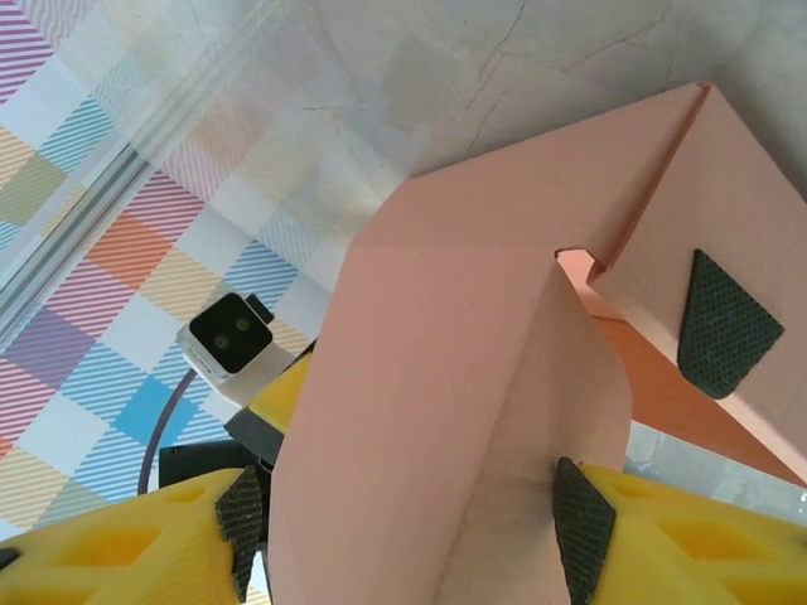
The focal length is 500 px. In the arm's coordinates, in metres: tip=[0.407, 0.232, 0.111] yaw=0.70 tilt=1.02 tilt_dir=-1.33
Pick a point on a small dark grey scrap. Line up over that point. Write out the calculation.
Small dark grey scrap: pixel (726, 333)
Where the gripper would land: (470, 394)
Error right in the picture ~ 0.034 m
Error up in the picture ~ 0.006 m
Picture right, in the arm's axes = (cos(yaw), sin(yaw)) = (cos(0.70), sin(0.70)) = (0.765, 0.644)
Picture up, in the arm's axes = (-sin(yaw), cos(yaw)) = (-0.644, 0.765)
Move = error right * picture right + error up * picture up = 0.034 * (0.765, 0.644) + 0.006 * (-0.644, 0.765) = (0.022, 0.026) m
Target = tip + move = (0.407, 0.232) + (0.022, 0.026) = (0.429, 0.258) m
Length of the move = sqrt(0.022**2 + 0.026**2) = 0.034 m
Lined up before moving (within 0.02 m)? 0.034 >= 0.02, so no
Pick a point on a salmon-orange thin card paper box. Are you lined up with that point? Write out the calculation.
Salmon-orange thin card paper box: pixel (531, 396)
Where the gripper would land: (470, 394)
Error right in the picture ~ 0.010 m
Error up in the picture ~ 0.002 m
Picture right, in the arm's axes = (cos(yaw), sin(yaw)) = (cos(0.70), sin(0.70)) = (0.765, 0.644)
Picture up, in the arm's axes = (-sin(yaw), cos(yaw)) = (-0.644, 0.765)
Move = error right * picture right + error up * picture up = 0.010 * (0.765, 0.644) + 0.002 * (-0.644, 0.765) = (0.006, 0.008) m
Target = tip + move = (0.407, 0.232) + (0.006, 0.008) = (0.413, 0.240) m
Length of the move = sqrt(0.006**2 + 0.008**2) = 0.010 m
Lined up (within 0.02 m)? 0.010 < 0.02, so yes
